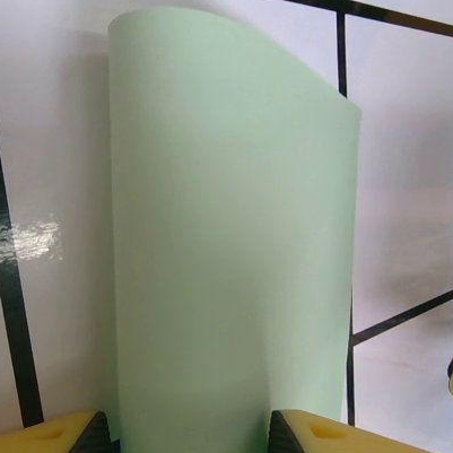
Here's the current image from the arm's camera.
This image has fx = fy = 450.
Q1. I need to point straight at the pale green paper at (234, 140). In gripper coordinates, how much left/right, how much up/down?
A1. 0.3 inches to the right, then 2.2 inches up

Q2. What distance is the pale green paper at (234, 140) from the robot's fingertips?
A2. ~2.3 inches

